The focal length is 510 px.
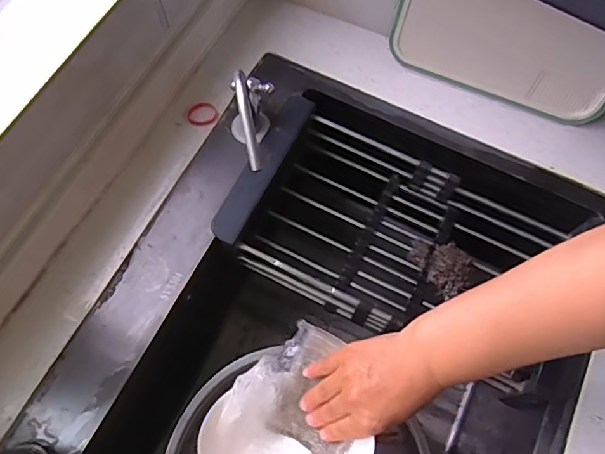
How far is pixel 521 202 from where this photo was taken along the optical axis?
56.9 cm

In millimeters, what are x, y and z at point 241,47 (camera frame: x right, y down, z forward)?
(-74, -218, 618)

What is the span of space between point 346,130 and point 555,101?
233 mm

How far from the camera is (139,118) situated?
54.9cm

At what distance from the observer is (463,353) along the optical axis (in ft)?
1.321

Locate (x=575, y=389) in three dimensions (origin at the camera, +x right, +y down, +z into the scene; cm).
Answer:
(25.0, 14.8, 46.4)

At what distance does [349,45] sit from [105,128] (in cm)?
29.9

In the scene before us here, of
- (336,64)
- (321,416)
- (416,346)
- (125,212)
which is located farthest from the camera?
(336,64)

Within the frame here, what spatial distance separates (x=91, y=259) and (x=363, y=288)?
297 millimetres

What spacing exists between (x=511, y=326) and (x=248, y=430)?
0.272 m

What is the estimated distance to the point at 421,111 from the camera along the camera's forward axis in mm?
586

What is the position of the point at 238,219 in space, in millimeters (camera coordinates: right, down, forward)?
(-68, -8, 536)

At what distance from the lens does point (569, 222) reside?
560 millimetres

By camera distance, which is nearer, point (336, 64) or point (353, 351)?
point (353, 351)

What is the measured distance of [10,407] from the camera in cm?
45.7

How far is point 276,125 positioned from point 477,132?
229 mm

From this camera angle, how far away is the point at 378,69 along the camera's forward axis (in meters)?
0.603

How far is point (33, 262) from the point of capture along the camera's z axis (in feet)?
1.629

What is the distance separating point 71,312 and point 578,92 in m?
0.570

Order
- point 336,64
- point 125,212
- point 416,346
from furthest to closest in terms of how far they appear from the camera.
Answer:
point 336,64, point 125,212, point 416,346

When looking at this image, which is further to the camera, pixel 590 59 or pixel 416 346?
pixel 590 59

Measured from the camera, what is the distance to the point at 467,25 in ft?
1.731
